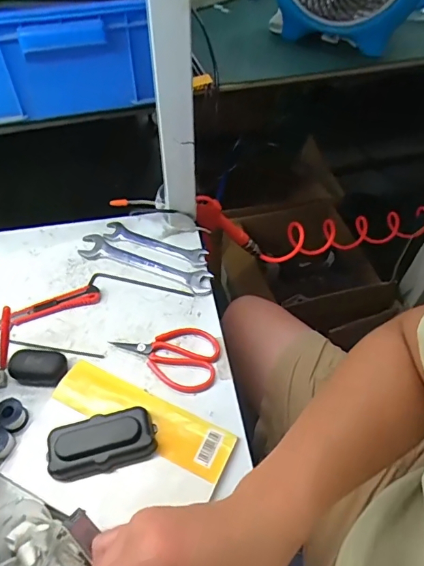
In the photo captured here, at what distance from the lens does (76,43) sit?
51.1 cm

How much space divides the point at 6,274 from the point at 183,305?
25.0 centimetres

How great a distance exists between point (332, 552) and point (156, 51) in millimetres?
546

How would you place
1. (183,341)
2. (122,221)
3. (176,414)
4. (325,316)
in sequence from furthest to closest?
1. (325,316)
2. (122,221)
3. (183,341)
4. (176,414)

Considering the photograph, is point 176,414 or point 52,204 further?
point 52,204

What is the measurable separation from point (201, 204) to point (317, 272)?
62.5 cm

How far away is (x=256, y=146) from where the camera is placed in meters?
1.247

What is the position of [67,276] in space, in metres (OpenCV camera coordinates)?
(-0.196, -0.009, 0.604)

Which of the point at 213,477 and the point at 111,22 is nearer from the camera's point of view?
the point at 213,477

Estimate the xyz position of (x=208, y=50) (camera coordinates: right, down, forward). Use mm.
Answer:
(-6, -346, 664)

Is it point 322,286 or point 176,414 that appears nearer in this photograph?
point 176,414

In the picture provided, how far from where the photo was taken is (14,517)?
0.429m

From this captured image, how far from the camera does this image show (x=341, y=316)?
1.043m

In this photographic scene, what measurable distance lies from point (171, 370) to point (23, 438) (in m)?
0.171

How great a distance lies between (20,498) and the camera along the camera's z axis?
439 mm

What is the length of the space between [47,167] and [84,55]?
0.737m

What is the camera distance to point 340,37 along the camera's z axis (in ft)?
2.377

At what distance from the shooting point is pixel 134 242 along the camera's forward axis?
63.5cm

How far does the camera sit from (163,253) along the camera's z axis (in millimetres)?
630

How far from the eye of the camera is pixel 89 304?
1.881ft

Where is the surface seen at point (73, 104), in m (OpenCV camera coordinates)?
(-0.179, -0.231, 0.578)

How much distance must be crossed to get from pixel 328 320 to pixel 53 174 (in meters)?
0.818

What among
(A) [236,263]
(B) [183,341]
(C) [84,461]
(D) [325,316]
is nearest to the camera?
(C) [84,461]
